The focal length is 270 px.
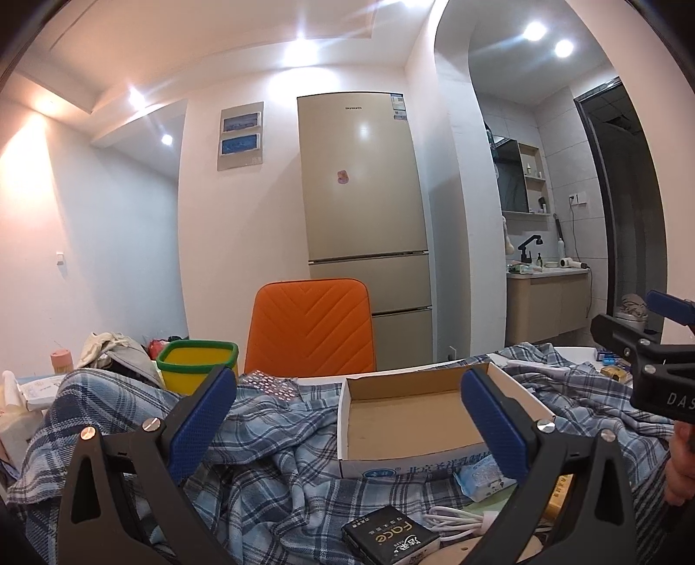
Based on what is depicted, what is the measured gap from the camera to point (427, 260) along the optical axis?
44.61 inches

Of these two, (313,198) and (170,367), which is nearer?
(170,367)

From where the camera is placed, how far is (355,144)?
1.059 m

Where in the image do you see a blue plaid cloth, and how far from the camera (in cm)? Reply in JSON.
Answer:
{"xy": [269, 470], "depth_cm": 22.2}

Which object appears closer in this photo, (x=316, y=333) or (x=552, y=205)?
(x=316, y=333)

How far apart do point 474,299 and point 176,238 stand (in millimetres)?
3487

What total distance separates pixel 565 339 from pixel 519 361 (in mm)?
1836

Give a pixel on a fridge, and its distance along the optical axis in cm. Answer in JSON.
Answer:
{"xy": [365, 226], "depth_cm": 109.8}

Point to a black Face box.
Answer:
[391, 539]

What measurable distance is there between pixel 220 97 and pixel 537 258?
2.689 m

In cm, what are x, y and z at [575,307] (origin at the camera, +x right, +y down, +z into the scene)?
(152.9, 11.1, 129.3)

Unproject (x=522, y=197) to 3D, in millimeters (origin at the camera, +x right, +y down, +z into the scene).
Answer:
(1310, -694, 1586)

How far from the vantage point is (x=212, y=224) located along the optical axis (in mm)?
1533

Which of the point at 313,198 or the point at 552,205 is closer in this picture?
the point at 313,198

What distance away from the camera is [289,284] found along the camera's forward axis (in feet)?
2.432

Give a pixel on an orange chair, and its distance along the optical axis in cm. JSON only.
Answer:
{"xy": [311, 326], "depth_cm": 70.3}

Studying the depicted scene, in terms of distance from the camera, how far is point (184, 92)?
1.396 metres

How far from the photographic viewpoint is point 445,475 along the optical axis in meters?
0.204

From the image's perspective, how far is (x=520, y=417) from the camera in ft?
0.212

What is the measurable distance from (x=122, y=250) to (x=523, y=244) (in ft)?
12.157

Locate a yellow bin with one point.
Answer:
[198,363]

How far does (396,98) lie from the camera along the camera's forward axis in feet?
3.434
